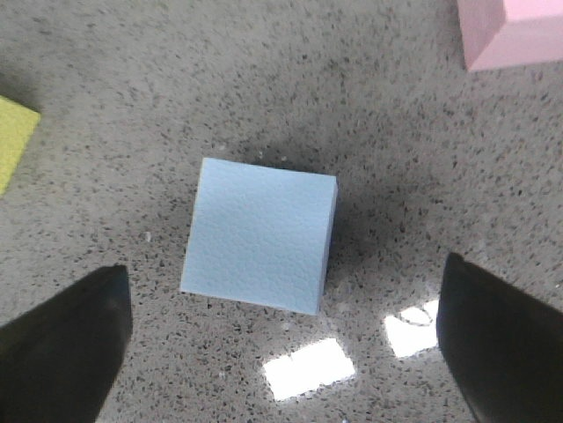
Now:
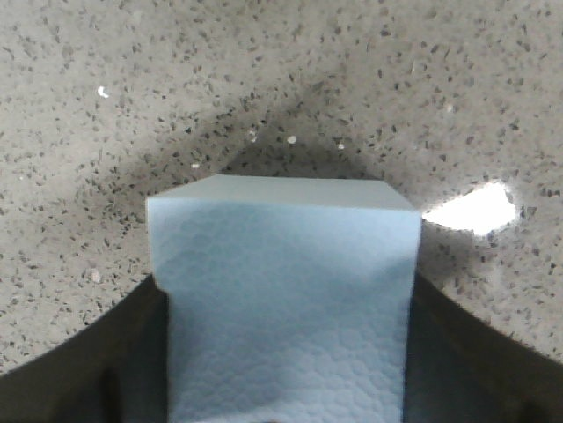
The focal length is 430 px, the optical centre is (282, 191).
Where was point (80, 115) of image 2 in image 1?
[157, 134]
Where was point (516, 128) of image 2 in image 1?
[416, 161]
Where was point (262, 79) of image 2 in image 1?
[270, 122]
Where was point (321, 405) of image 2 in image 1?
[282, 274]
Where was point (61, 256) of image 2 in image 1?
[129, 222]
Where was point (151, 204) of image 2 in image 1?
[205, 160]
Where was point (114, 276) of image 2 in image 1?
[162, 237]
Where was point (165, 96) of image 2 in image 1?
[211, 127]
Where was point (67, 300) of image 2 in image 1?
[127, 252]
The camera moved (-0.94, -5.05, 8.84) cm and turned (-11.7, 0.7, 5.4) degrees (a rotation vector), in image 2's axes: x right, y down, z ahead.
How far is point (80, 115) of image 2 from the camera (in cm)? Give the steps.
Match in image 1: (157, 134)
Lens distortion: small
With the camera's turn undone = (157, 134) rotated by (11.7, -0.7, -5.4) degrees = (136, 54)
Disparity in y = 54 − 115 = -61 px
Pixels from centre = 54 − 191 = -137 px
Depth = (focal length × move down − pixels from centre × move ahead) ÷ disparity = (430 × (-5.05) − (-137) × 8.84) ÷ (-61) = (-2171.5 − (-1211.08)) ÷ (-61) = -960.42 ÷ (-61) = 15.7 cm
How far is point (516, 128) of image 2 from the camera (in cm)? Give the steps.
Match in image 1: (416, 161)
Lens distortion: small
With the camera's turn undone = (416, 161) rotated by (11.7, -0.7, -5.4) degrees = (408, 58)
Disparity in x = 408 − 516 = -108 px
Pixels from centre = 408 − 282 = 126 px
Depth = (focal length × move right − pixels from centre × move ahead) ÷ disparity = (430 × (-0.94) − 126 × 8.84) ÷ (-108) = (-404.2 − 1113.84) ÷ (-108) = -1518.04 ÷ (-108) = 14.1 cm
